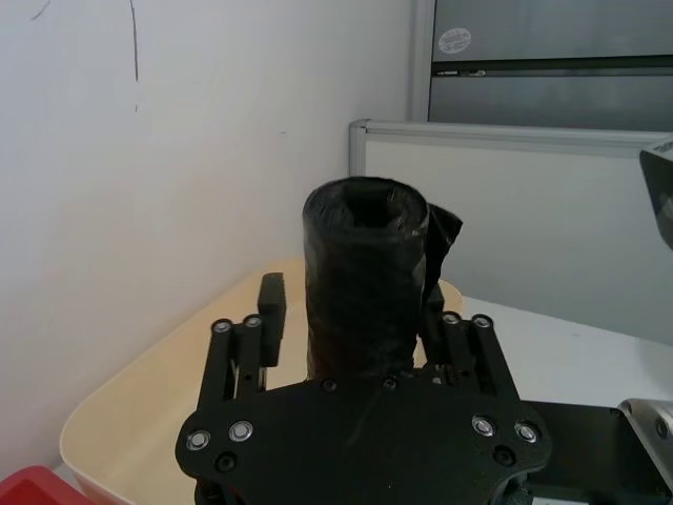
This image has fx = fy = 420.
Comparing the surface at <276, 317> and the surface at <182, 122>, the smaller distance from the camera belongs to the surface at <276, 317>.
The camera is separated from the surface at <287, 193> by 0.581 m.
The distance of the surface at <558, 204> from the surface at <276, 317> is about 0.583 m.
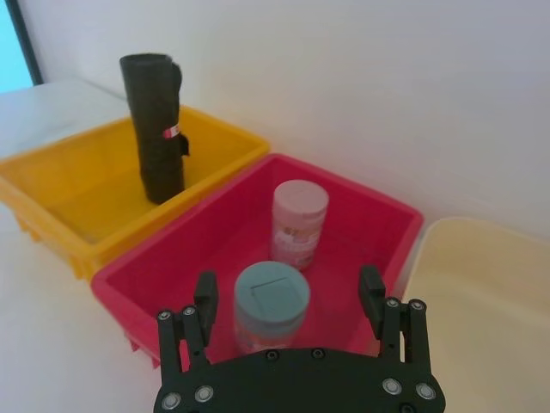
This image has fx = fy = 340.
Comparing the blue-lidded jar seen at <271, 300> and the surface at <302, 38>, the smaller distance from the camera belongs to the blue-lidded jar seen at <271, 300>.
The camera is separated from the surface at <415, 143> by 0.363 m.
The distance of the blue-lidded jar seen at <271, 300> from the surface at <302, 261> is about 0.119 m.
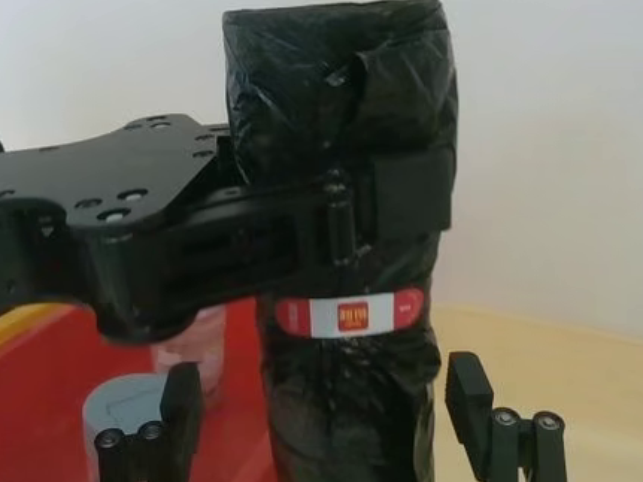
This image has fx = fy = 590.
Comparing the surface at <530, 214> and the surface at <384, 442>, the smaller distance from the camera belongs to the surface at <384, 442>.
The camera is separated from the small red label seen at <349, 315> by 0.146 m.
The distance of the small red label seen at <349, 315> from the surface at <366, 39> is about 0.065 m.
